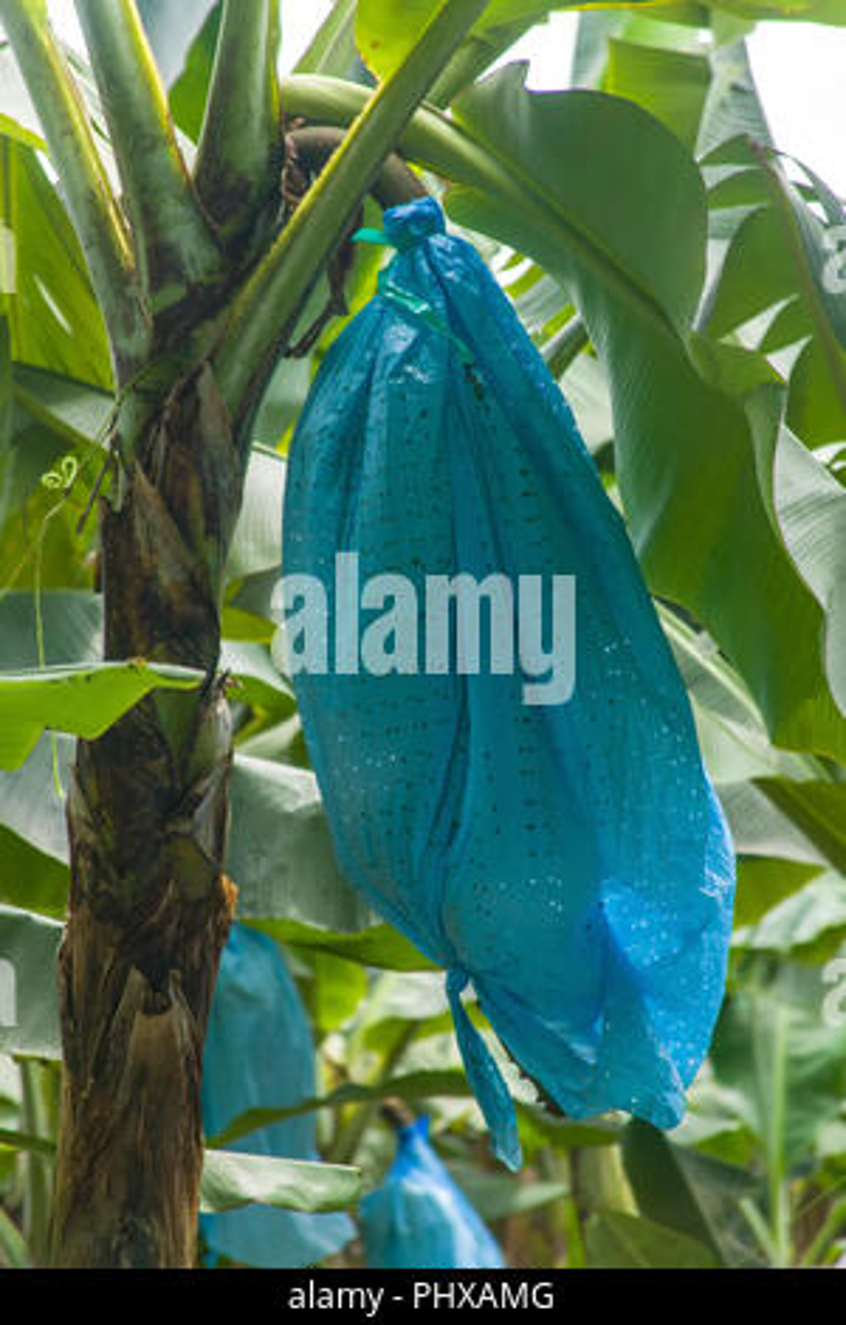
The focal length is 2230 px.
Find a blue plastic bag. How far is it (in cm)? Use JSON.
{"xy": [461, 751], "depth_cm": 254.7}
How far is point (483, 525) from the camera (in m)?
2.565
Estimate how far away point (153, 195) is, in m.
2.618
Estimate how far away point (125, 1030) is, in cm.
253.2
